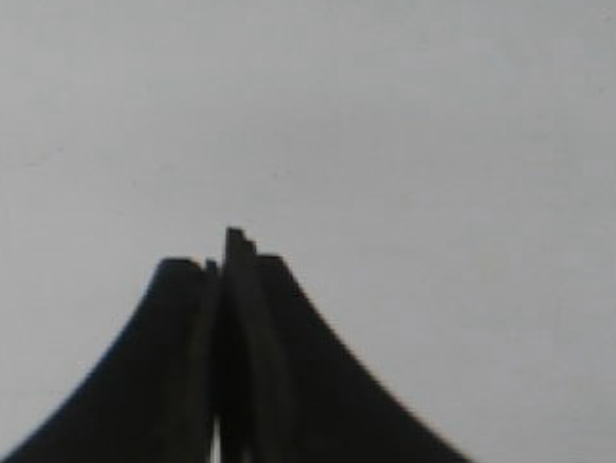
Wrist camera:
Distance of point (x=20, y=100) from the lens? Measure in inches.

15.2 inches.

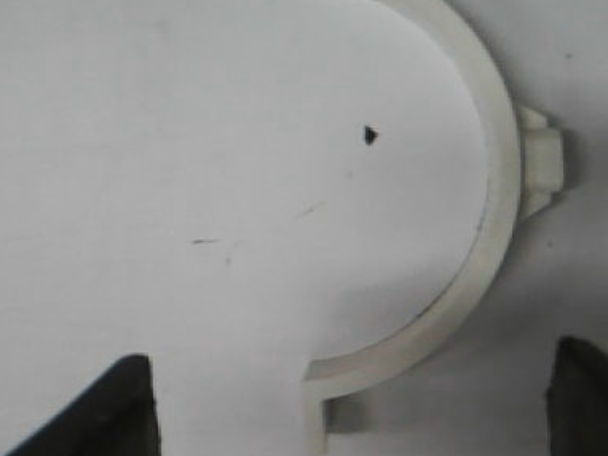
Distance of point (x=529, y=216) from the lens? Measure in inches.

9.0 inches.

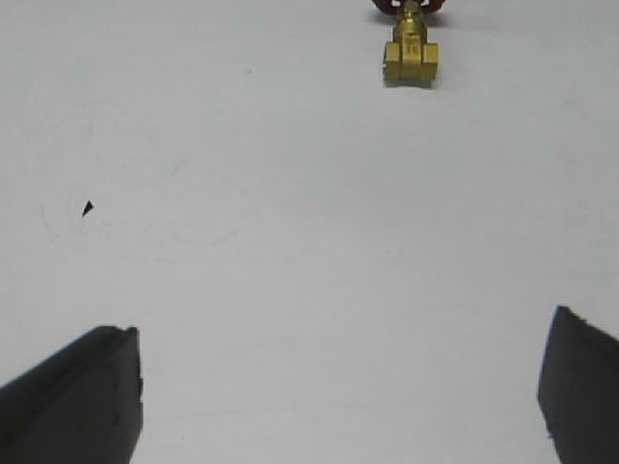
Distance of point (x=569, y=220) from the lens? Measure in inches.

14.1 inches.

